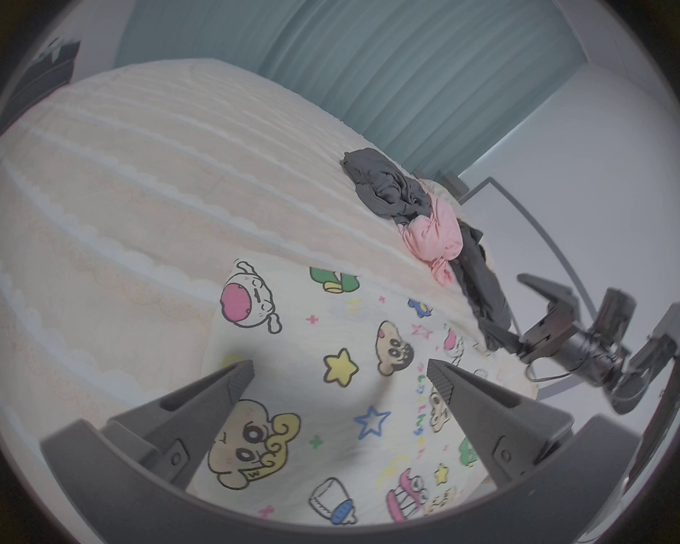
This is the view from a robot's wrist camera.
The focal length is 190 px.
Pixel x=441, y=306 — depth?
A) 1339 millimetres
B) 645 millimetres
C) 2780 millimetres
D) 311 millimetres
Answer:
D
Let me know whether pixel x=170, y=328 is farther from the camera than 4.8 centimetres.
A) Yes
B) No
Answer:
A
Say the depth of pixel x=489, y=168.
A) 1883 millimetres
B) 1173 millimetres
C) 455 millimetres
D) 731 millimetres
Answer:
B
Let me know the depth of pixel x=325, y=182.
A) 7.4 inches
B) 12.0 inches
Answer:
B
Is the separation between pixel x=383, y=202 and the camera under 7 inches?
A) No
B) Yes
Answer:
A
